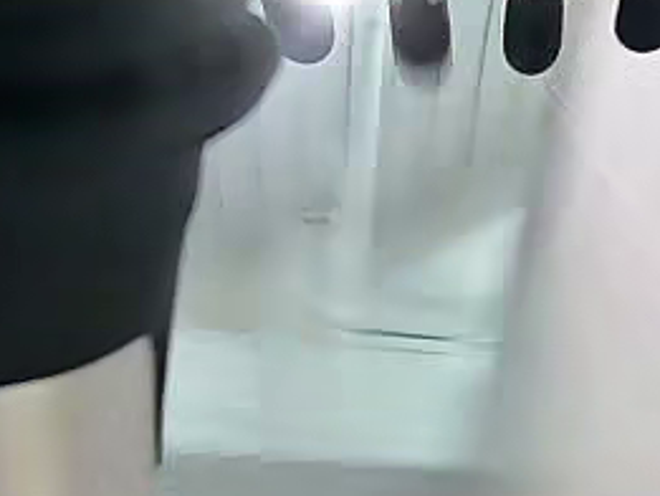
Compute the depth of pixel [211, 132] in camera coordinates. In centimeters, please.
Approximately 7.6 cm.
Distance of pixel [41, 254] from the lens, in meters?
Approximately 0.066 m.
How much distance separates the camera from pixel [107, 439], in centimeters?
Approximately 8.2 cm.
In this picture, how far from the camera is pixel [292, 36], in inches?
Approximately 8.9 in.
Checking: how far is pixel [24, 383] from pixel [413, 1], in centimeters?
Approximately 13.0 cm.
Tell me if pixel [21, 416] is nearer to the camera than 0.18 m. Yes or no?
Yes.
